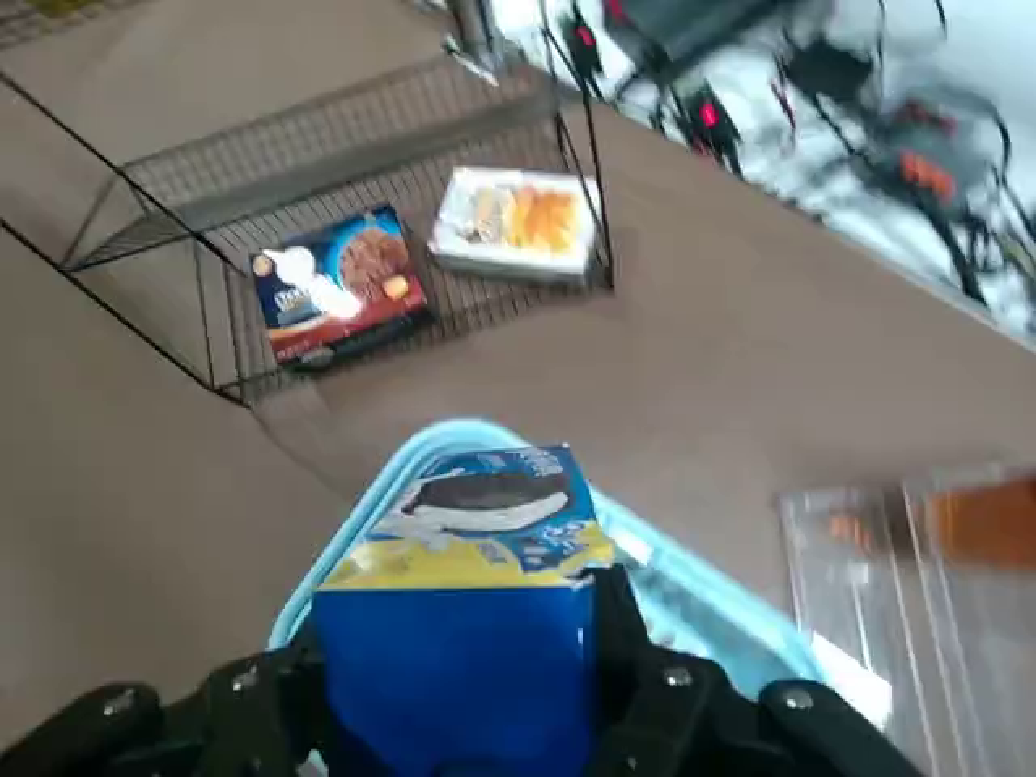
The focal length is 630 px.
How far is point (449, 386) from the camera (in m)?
0.626
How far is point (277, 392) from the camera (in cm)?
64.9
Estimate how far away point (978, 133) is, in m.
0.615
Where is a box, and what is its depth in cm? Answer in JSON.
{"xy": [340, 290], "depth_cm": 60.3}
